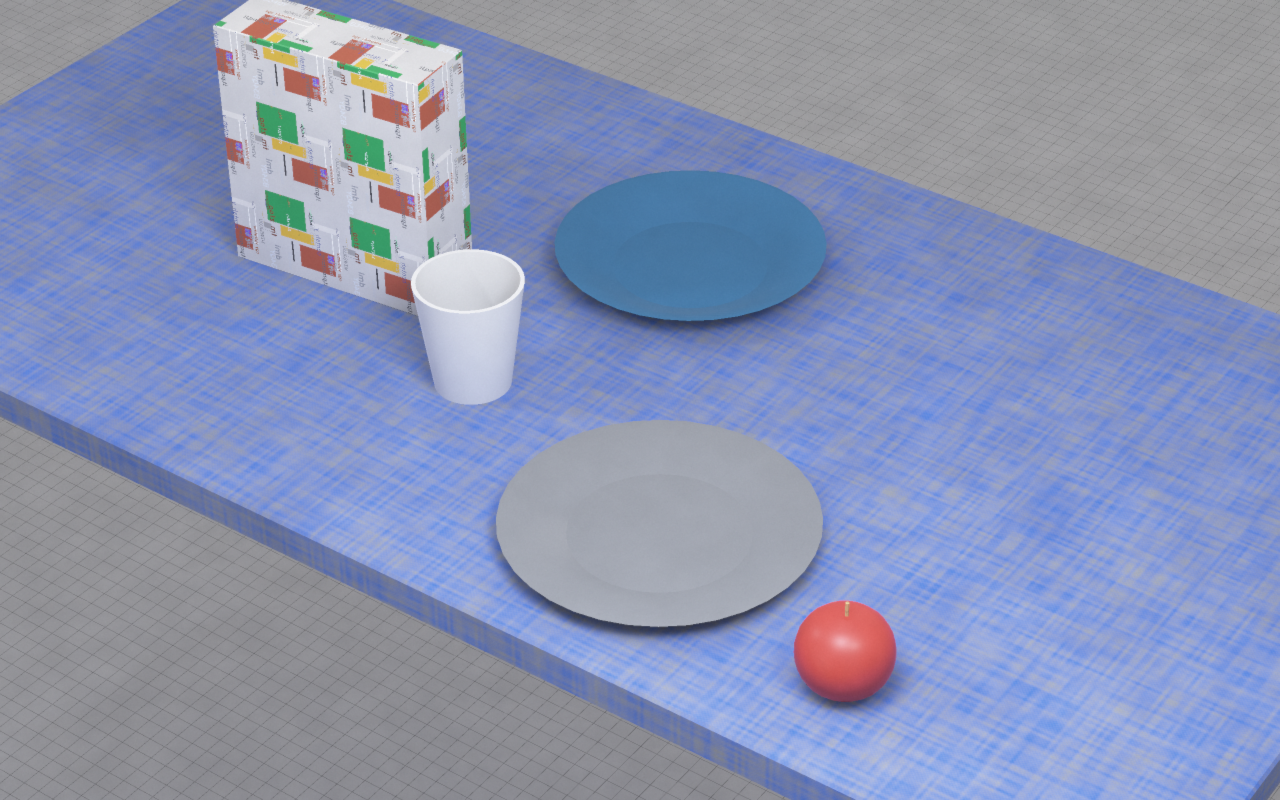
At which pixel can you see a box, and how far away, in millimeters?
[342, 147], 2046 millimeters

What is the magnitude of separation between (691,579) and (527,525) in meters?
0.12

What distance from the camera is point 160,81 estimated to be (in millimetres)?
2383

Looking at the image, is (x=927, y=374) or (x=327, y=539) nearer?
(x=327, y=539)

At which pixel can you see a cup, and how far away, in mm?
[469,322], 1957 mm

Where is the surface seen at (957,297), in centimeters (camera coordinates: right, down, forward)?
(23.9, -7.7, 211.7)

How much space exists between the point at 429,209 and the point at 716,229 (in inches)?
10.10

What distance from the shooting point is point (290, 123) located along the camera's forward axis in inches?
81.11

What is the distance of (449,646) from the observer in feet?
10.01

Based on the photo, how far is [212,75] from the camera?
94.10 inches

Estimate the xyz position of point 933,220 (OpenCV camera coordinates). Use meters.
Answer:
(0.230, -0.140, 2.202)

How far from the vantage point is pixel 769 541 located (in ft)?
6.15

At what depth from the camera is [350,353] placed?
206.4cm

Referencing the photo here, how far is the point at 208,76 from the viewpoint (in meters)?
2.39

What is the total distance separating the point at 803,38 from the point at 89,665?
1.59 m

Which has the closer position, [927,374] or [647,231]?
[927,374]

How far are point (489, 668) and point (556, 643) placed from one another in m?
1.23

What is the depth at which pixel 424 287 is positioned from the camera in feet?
6.57

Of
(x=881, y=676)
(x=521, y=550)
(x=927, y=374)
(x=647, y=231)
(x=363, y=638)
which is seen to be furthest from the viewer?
(x=363, y=638)
